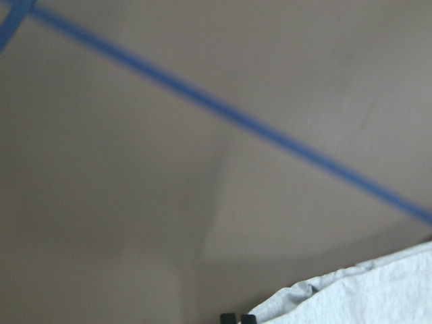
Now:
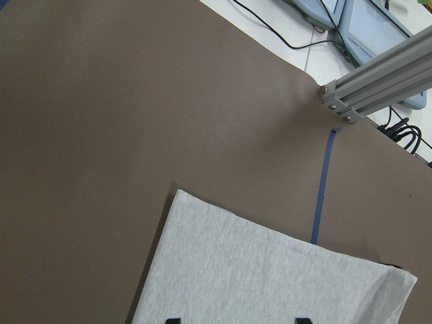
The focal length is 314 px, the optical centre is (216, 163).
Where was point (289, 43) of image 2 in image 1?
out of view
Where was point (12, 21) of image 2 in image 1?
out of view
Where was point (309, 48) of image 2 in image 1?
out of view
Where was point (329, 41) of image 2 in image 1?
out of view
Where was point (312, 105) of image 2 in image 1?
out of view
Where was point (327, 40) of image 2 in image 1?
out of view
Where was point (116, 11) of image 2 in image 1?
out of view
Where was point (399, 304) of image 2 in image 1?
out of view
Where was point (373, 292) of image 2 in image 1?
out of view
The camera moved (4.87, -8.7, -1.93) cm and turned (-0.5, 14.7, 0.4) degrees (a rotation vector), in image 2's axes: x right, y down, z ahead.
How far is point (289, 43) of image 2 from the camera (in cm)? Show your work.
Same point in image 1: out of view, so can't triangulate
Estimated depth ≈ 62.2 cm
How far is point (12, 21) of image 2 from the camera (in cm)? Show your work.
Same point in image 1: out of view, so can't triangulate
Estimated depth ≈ 27.7 cm
